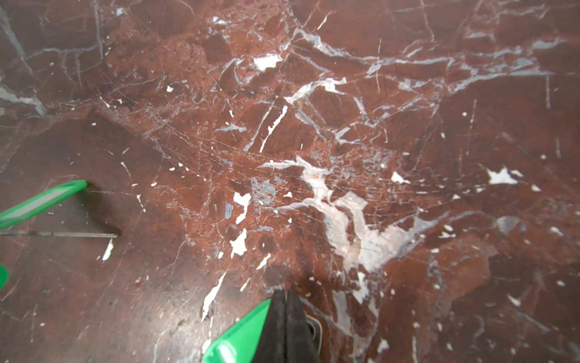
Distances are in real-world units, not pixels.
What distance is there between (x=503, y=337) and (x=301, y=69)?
170 mm

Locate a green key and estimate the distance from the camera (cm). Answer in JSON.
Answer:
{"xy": [233, 341], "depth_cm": 9.7}

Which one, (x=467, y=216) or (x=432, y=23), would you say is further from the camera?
(x=432, y=23)

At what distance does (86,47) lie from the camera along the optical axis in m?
0.193

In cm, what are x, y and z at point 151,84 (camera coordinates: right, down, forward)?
(-10.5, -7.4, 16.4)

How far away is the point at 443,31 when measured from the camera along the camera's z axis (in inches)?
5.46

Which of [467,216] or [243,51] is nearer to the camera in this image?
[467,216]

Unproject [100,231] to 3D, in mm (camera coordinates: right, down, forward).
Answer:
(-116, 29, 130)

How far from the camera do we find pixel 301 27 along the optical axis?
15.9 centimetres

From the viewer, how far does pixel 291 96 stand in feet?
0.461

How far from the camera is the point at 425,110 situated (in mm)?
123

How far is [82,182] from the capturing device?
0.457 feet

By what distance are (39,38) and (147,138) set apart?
19.6cm

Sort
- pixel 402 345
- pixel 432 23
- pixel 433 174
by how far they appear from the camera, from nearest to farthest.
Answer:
pixel 402 345, pixel 433 174, pixel 432 23

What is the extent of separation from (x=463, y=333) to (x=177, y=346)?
0.134m

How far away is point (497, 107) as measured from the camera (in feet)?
0.385

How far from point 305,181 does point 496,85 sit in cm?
12.6

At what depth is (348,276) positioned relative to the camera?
0.102m
